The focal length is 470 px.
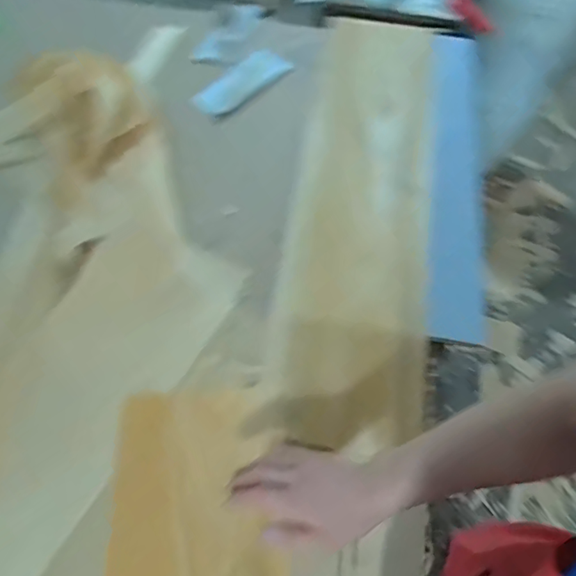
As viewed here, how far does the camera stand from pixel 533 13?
4.468 ft

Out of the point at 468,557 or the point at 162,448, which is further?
the point at 162,448

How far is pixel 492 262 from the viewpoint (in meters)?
1.651

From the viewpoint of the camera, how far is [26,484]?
66.4 centimetres

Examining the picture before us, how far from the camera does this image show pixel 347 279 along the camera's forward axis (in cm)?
76.8

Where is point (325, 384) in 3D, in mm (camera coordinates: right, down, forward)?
(58, 151, 739)

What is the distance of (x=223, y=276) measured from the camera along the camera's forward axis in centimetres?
80.3

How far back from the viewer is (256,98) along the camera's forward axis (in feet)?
3.410

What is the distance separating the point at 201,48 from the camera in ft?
3.711

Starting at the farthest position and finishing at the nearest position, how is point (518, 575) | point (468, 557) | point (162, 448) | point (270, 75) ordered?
point (270, 75), point (162, 448), point (468, 557), point (518, 575)

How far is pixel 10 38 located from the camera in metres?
1.382

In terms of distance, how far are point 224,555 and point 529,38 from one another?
5.305ft

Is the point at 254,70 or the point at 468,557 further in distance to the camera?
the point at 254,70

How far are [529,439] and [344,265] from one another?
1.374 feet

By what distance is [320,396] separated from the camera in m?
0.732

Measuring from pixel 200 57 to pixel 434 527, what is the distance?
107.9 cm

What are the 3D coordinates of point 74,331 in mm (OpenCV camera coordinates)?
(-337, 69, 747)

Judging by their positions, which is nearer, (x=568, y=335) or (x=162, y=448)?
(x=162, y=448)

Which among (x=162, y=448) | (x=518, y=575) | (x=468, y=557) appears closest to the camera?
(x=518, y=575)

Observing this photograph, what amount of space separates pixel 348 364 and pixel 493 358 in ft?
3.334

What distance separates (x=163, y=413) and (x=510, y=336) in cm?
129.5

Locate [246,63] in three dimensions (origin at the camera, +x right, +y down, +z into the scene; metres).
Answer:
(-0.092, -0.500, 1.055)

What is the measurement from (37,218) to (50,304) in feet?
0.447
